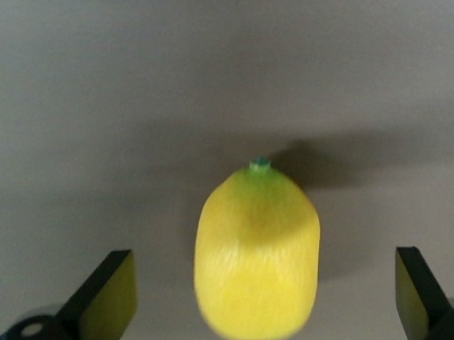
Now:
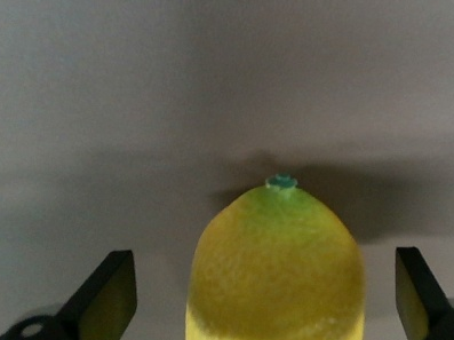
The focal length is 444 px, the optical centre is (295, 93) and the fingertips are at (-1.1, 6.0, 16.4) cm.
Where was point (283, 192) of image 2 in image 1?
[261, 173]
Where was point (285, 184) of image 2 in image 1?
[262, 165]
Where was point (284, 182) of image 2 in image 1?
[262, 163]
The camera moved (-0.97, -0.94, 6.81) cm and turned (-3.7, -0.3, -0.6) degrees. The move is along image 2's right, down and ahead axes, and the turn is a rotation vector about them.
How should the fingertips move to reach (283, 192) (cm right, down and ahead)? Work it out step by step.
Same point in image 1: (261, 173)
Lens distortion: small
Corrected for the turn = (261, 173) rotated by (3.7, 0.3, 0.6) degrees = (263, 143)
Disparity in y = 143 − 192 = -49 px
Pixels from centre = 143 − 93 = 50 px
Depth = (focal length × move down − pixels from centre × move ahead) / disparity = (444 × (-0.94) − 50 × 6.81) / (-49) = (-417.36 − 340.5) / (-49) = -757.86 / (-49) = 15.5 cm
Right of the camera = (x − centre x) × depth / focal length = (283 − 295) × 15.5 / 444 = -0.4 cm
Down from the camera = (y − centre y) × depth / focal length = (192 − 93) × 15.5 / 444 = 3.5 cm
Offset = (right, down, depth) − fingertips = (-0.4, 3.5, 15.5) − (-1.1, 6.0, 16.4) = (0.7, -2.5, -0.9) cm
Between the fingers? no
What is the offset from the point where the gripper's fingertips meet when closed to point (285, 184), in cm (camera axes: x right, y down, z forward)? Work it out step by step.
Same point in image 1: (262, 165)
Lens distortion: small
Corrected for the turn = (262, 165) rotated by (3.7, 0.3, 0.6) degrees = (264, 135)
Disparity in y = 135 − 184 = -49 px
Pixels from centre = 135 − 93 = 42 px
Depth = (focal length × move down − pixels from centre × move ahead) / disparity = (444 × (-0.94) − 42 × 6.81) / (-49) = (-417.36 − 286.02) / (-49) = -703.38 / (-49) = 14.4 cm
Right of the camera = (x − centre x) × depth / focal length = (285 − 295) × 14.4 / 444 = -0.3 cm
Down from the camera = (y − centre y) × depth / focal length = (184 − 93) × 14.4 / 444 = 3.0 cm
Offset = (right, down, depth) − fingertips = (-0.3, 3.0, 14.4) − (-1.1, 6.0, 16.4) = (0.8, -3.0, -2.0) cm
Between the fingers? no
